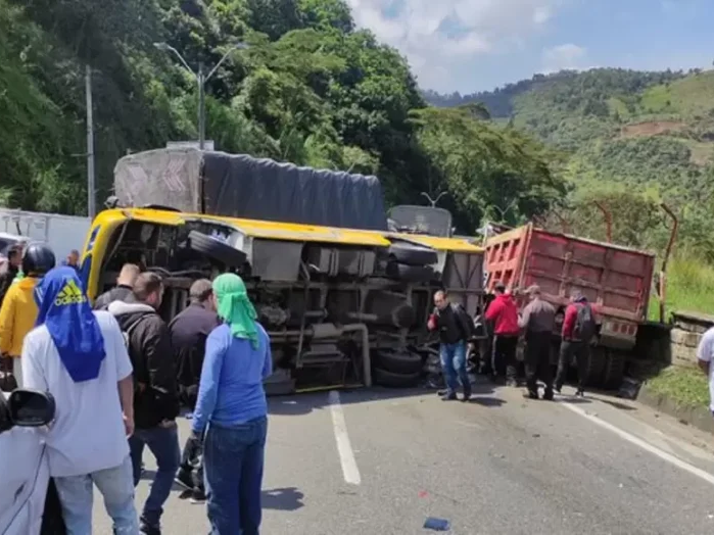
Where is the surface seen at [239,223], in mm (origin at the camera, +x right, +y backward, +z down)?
(-1511, -11993, -571)

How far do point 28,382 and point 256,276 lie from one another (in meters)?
7.48

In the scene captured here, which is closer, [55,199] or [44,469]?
[44,469]

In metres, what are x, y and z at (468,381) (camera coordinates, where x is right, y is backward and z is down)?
(1.54, -12.89, 1.57)

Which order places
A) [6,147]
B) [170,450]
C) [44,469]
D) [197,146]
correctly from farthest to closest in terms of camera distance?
1. [6,147]
2. [197,146]
3. [170,450]
4. [44,469]

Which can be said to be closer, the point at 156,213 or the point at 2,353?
the point at 2,353

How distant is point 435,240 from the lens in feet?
50.3

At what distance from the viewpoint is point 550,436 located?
1051 centimetres

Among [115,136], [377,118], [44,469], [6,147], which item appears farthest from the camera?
[377,118]

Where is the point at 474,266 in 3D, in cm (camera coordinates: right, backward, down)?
(193, -1533, -1)

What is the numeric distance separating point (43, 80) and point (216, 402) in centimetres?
3261

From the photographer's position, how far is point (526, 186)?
67.4 meters

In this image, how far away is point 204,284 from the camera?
21.9 feet

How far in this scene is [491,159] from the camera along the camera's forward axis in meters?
66.0

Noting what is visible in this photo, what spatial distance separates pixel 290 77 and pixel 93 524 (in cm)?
4979

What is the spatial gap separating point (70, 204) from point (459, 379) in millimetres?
22631

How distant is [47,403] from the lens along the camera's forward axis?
143 inches

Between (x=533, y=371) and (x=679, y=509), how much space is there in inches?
220

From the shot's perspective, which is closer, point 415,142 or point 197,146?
point 197,146

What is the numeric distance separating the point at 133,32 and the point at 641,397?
103 ft

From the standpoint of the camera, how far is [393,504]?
285 inches

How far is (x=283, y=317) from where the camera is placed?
12183mm

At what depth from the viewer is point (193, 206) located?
12.9 metres
